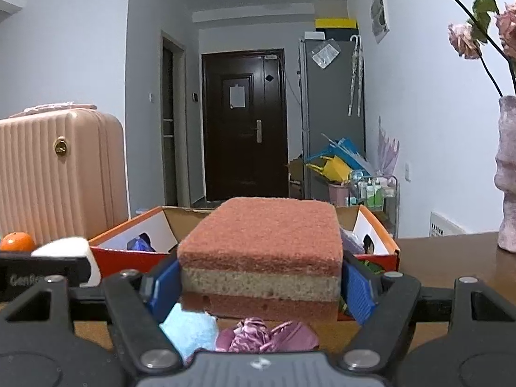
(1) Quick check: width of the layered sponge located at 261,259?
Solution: 5.7 cm
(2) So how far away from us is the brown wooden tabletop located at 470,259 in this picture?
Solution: 42.9 cm
